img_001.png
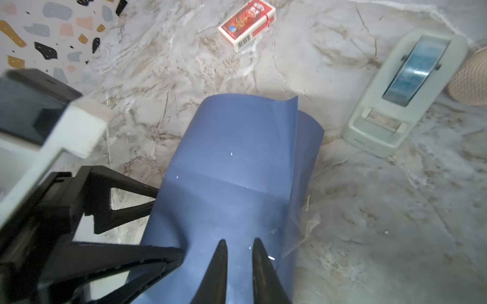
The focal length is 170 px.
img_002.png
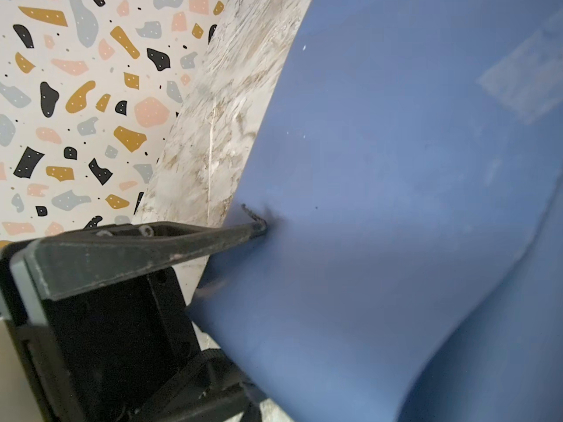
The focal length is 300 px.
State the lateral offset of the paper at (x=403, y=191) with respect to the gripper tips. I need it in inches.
1.1 inches right
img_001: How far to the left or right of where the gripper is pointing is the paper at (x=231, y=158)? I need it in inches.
0.2 inches left
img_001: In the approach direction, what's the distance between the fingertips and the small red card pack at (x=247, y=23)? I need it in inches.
~11.4 inches
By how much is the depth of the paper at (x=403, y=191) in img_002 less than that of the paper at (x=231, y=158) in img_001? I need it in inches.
2.9 inches
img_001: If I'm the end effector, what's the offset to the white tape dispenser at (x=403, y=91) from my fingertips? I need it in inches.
6.2 inches right; 2.4 inches up; 4.1 inches forward
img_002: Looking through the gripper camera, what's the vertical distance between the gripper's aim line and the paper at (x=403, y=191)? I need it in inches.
2.6 inches up
